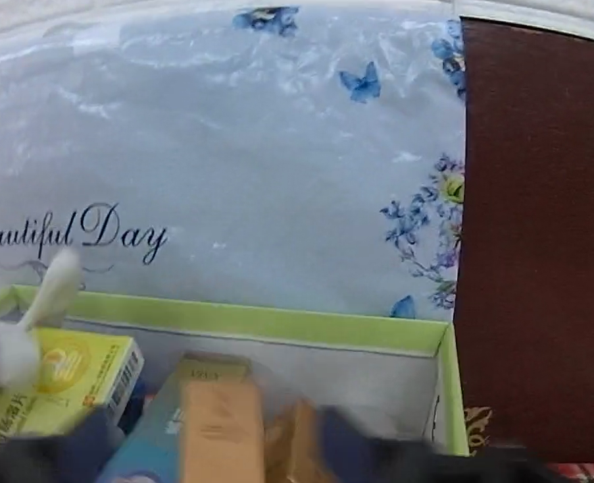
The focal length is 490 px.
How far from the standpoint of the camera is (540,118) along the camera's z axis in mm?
212

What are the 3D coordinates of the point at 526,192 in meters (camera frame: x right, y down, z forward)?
(0.115, -0.026, 0.224)

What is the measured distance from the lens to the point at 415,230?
23.8 cm

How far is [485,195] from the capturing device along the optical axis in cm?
22.8

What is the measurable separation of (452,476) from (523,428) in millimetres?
224

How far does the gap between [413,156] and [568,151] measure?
0.081 m

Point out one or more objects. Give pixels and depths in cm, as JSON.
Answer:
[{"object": "blue box", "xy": [139, 480], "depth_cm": 17.3}, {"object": "small tan box", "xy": [304, 474], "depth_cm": 18.4}, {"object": "green box", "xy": [277, 322], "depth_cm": 25.7}, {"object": "yellow box", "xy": [74, 375], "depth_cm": 21.0}, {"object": "tall tan carton", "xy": [222, 460], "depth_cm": 17.5}]

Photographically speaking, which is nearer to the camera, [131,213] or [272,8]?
[272,8]

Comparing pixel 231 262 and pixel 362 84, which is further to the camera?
pixel 231 262

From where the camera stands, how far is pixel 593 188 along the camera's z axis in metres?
0.216

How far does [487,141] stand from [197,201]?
0.492 ft

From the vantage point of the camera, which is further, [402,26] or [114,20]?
[114,20]

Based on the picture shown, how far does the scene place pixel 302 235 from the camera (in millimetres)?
248

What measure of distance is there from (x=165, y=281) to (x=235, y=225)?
0.054m

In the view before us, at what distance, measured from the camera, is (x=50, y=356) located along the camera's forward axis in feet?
0.723

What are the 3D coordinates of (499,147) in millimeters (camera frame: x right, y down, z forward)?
(99, -46, 220)

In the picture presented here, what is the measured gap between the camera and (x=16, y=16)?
0.256m

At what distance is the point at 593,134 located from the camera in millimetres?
209
